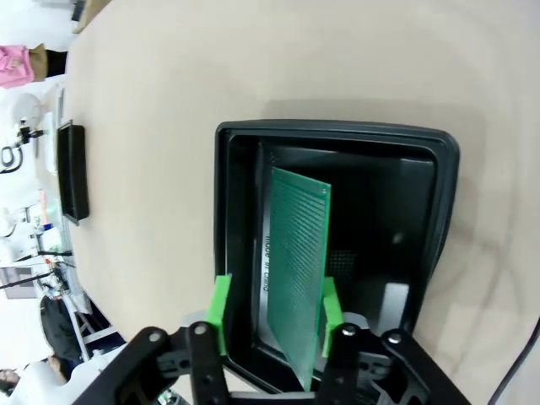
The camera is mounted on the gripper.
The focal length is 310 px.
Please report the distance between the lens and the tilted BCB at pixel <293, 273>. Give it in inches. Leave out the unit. 6.7
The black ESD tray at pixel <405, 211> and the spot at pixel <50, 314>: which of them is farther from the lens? spot at pixel <50, 314>
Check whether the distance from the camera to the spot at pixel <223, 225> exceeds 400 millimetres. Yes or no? no
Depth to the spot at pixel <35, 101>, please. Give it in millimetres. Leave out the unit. 1366
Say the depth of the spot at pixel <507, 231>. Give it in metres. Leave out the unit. 0.112
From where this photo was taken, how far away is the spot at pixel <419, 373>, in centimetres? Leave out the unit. 7.6
